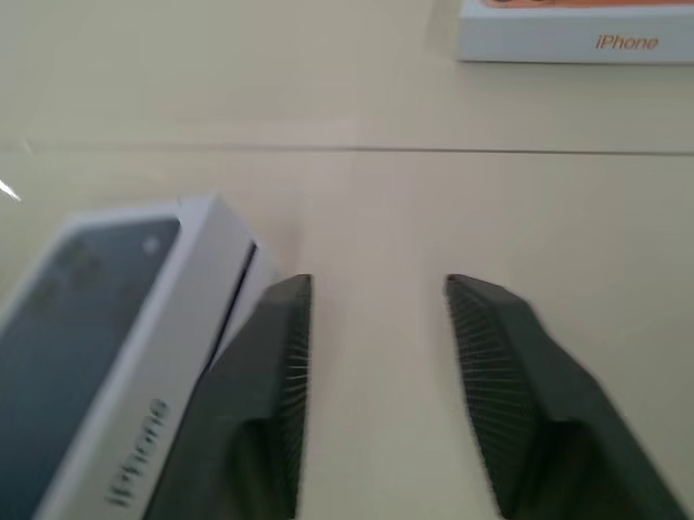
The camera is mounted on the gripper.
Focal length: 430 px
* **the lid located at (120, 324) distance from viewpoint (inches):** 5.1
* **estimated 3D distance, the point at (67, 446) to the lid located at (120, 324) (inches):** 1.4
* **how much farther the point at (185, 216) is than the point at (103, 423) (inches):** 1.9
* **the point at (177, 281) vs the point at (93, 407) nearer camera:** point at (93, 407)
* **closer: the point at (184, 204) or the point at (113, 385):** point at (113, 385)
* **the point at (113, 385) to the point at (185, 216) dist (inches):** 2.5
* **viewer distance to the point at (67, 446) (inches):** 4.2
